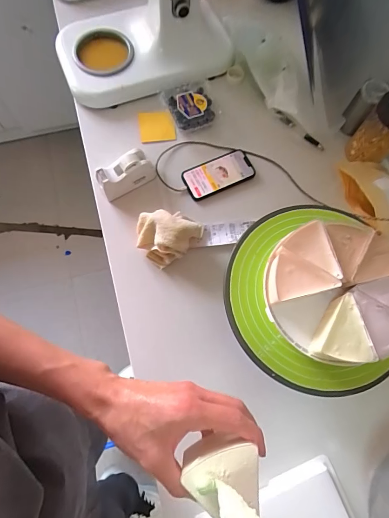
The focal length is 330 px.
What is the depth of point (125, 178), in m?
0.633
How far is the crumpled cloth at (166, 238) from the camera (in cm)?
61.7
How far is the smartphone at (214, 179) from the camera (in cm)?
69.2
